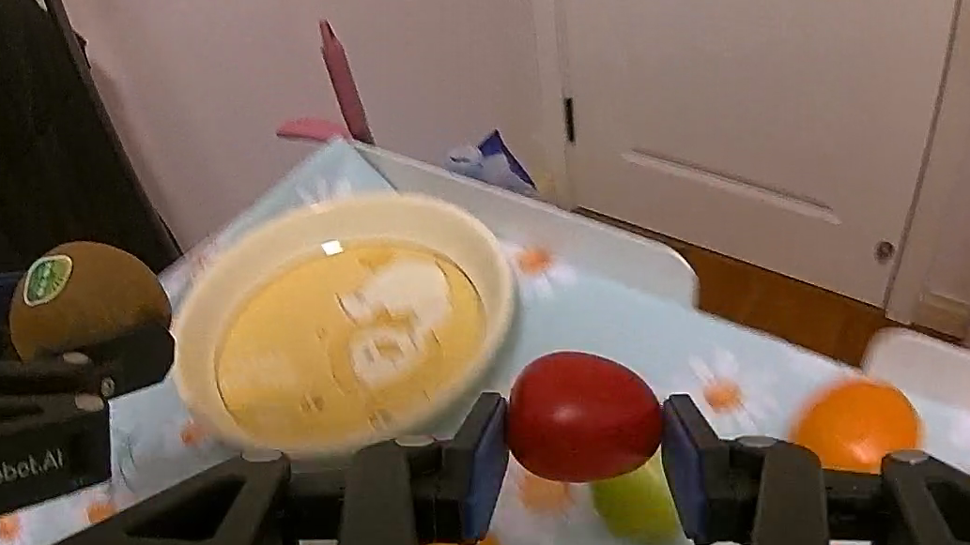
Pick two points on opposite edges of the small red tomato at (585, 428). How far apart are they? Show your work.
True span ≈ 2.5 cm
Edge pixels: (585, 354), (585, 481)
Apparent span = 481 − 354 = 127 px
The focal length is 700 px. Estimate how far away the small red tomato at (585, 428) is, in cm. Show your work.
Depth = focal length × true span / apparent span = 700 × 2.5 / 127 = 13.8 cm
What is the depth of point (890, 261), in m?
1.320
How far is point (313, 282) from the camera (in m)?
0.422
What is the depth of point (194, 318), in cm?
37.1
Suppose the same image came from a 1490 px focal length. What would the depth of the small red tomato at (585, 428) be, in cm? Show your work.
Depth = focal length × true span / apparent span = 1490 × 2.5 / 127 = 29.3 cm
